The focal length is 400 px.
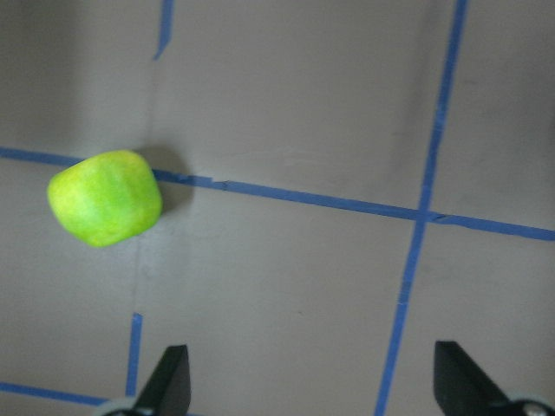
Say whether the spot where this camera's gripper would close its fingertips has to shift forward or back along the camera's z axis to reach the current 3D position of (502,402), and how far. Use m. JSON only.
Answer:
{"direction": "back", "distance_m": 0.052}

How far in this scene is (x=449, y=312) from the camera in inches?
14.71

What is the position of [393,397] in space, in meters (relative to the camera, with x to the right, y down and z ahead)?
(0.111, 0.183, 0.390)

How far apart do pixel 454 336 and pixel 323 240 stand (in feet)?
0.51

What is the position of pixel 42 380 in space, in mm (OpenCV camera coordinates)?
(-235, 170, 397)

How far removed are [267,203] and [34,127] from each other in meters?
0.22

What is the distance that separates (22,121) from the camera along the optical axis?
0.36 m

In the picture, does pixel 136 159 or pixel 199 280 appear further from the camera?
pixel 199 280

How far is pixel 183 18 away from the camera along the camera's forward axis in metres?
0.34

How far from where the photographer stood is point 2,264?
0.38 metres

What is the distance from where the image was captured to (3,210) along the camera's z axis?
37.1 centimetres

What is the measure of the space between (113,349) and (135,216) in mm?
160

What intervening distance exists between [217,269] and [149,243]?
0.07 meters

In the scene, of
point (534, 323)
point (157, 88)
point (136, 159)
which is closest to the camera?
point (136, 159)

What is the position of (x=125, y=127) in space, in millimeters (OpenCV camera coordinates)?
(-136, -72, 356)

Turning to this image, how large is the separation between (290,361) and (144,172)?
0.730ft

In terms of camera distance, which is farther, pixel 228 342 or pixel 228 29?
pixel 228 342

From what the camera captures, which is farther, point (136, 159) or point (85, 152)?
point (85, 152)

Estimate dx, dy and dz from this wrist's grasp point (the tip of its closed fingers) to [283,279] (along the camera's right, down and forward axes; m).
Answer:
(-0.008, 0.007, 0.212)

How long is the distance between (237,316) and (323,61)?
0.24 metres

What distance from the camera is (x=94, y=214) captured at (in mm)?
303

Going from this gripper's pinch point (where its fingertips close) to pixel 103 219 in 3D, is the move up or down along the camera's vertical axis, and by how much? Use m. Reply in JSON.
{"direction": "up", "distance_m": 0.050}

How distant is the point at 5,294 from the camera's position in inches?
15.12

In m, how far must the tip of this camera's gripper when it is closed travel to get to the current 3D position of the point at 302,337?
0.23

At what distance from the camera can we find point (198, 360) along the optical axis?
389 mm

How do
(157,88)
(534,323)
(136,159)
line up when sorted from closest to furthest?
(136,159), (157,88), (534,323)

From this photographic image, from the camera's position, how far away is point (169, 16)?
0.34m
